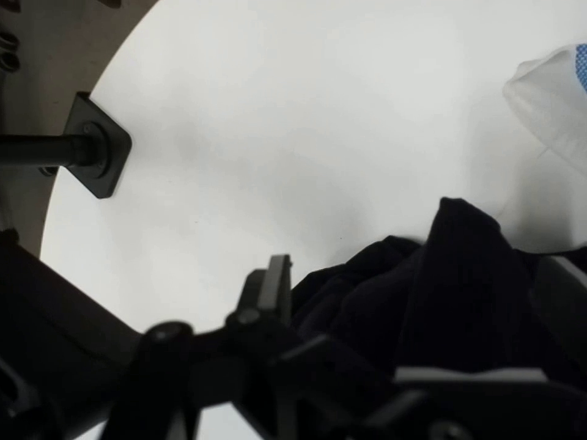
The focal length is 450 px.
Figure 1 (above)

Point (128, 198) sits 475 mm from the camera.
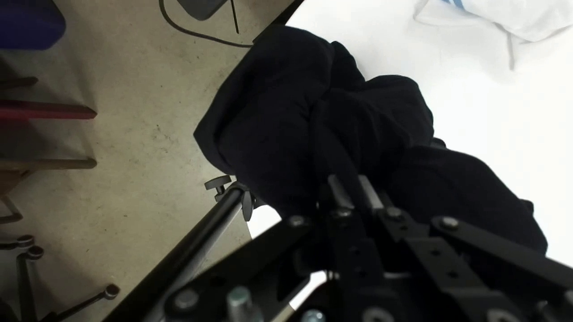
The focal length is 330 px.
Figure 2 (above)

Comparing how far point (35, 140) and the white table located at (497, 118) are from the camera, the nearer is the white table located at (497, 118).
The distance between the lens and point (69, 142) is 1581 mm.
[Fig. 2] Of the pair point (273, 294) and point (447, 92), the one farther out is point (447, 92).
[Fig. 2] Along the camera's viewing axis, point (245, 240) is 1567 mm out.
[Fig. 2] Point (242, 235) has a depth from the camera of 1565 mm.
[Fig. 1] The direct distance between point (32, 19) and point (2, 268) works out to 1876 mm.
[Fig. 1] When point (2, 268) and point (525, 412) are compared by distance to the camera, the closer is point (525, 412).
